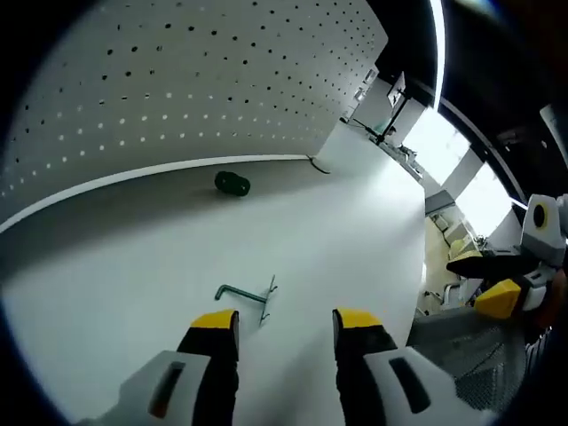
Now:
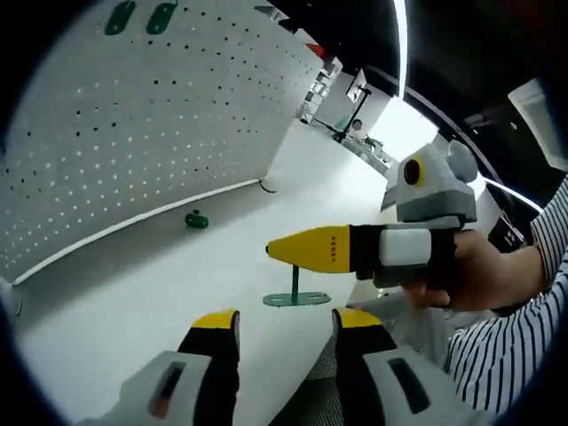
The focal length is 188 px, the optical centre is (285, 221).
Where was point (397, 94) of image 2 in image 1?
[432, 105]
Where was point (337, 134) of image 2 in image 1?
[375, 137]
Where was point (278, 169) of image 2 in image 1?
[327, 153]
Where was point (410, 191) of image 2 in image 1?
moved
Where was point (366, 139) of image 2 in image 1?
[401, 147]
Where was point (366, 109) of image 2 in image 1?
[401, 118]
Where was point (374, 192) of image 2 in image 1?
[415, 197]
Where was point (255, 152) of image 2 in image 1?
[311, 119]
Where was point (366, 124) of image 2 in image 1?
[401, 133]
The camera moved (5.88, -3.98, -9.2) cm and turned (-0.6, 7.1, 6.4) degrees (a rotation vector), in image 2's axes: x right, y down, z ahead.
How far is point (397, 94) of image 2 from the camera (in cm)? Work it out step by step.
In image 1: (432, 105)
Lens distortion: too large to triangulate
Estimated depth ~ 379.0 cm
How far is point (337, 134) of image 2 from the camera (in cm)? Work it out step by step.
In image 1: (375, 137)
Lens distortion: too large to triangulate
Estimated depth ~ 190.2 cm
